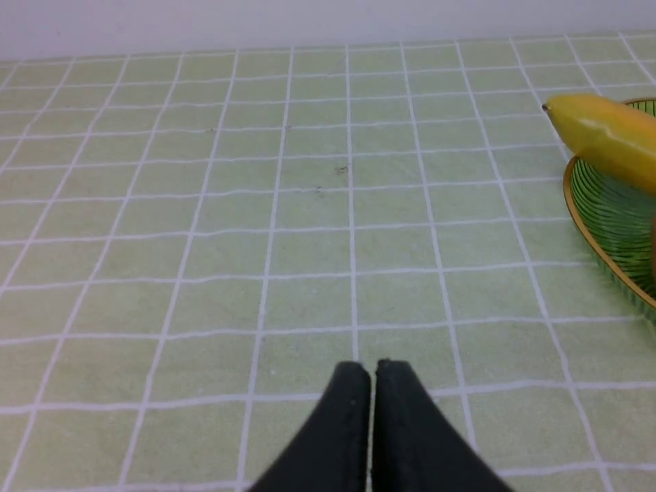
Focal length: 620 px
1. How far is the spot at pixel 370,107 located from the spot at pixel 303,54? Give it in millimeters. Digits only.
128
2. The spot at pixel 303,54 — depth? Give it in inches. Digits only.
23.2
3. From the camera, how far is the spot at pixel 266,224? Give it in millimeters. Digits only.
384
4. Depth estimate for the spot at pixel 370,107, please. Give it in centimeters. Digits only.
49.9
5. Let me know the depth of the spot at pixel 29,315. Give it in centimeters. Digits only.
33.4
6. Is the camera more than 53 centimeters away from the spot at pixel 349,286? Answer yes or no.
no
